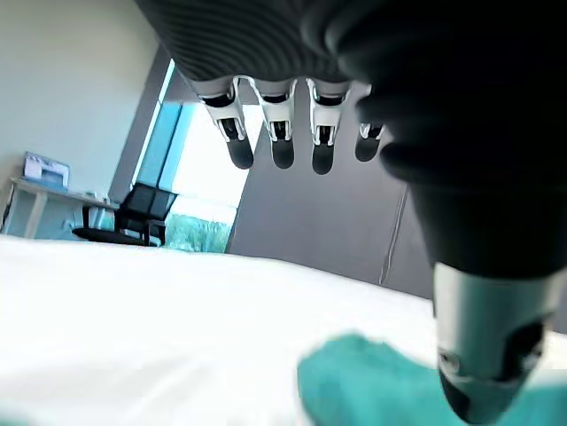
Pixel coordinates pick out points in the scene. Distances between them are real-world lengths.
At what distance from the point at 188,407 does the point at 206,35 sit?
0.514 feet

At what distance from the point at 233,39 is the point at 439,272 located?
0.08 metres

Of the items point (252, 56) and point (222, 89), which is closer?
point (252, 56)

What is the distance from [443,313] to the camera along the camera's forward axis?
7.0cm

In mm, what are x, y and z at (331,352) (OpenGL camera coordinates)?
(23, -75, -152)

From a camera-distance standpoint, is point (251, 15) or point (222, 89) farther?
point (222, 89)

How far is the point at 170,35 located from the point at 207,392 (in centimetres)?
16.4

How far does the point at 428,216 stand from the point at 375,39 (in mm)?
39

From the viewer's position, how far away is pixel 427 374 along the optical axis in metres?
0.14

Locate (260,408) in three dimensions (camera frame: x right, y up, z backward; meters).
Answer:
(-0.017, -0.100, -0.144)

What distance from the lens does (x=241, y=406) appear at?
0.14 m

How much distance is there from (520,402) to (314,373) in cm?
9.1

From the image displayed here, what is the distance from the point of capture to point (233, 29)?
7.0 cm

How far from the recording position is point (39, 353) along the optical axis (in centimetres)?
14.2

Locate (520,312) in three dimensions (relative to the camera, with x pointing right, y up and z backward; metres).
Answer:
(0.051, -0.020, -0.059)

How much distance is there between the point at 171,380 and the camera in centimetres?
15.0

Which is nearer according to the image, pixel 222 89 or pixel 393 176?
pixel 393 176

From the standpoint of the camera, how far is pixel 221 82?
10.4cm

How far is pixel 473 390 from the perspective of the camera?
0.230ft

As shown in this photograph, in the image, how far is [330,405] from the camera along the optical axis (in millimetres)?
133

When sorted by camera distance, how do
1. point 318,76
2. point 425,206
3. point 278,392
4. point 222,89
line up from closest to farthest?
point 425,206
point 318,76
point 222,89
point 278,392

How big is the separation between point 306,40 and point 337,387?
0.15m

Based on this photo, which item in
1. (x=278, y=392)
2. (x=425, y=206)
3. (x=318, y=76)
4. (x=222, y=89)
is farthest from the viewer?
(x=278, y=392)
